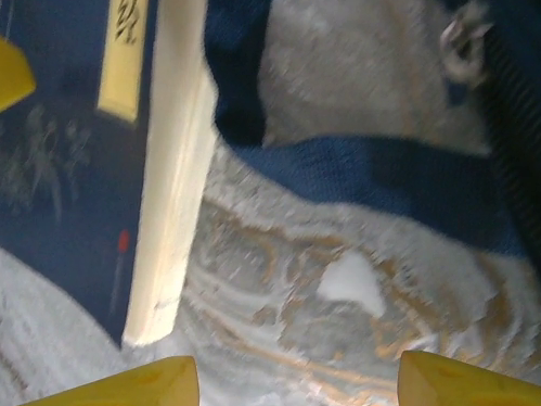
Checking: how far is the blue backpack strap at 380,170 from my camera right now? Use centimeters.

12.1 cm

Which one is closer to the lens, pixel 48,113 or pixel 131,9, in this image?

Pixel 131,9

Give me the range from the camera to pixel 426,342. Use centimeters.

11.7 cm

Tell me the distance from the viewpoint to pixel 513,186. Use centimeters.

10.1 cm

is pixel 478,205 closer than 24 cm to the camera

Yes

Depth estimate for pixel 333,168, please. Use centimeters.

12.3 cm

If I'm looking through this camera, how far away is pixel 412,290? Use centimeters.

11.9 cm

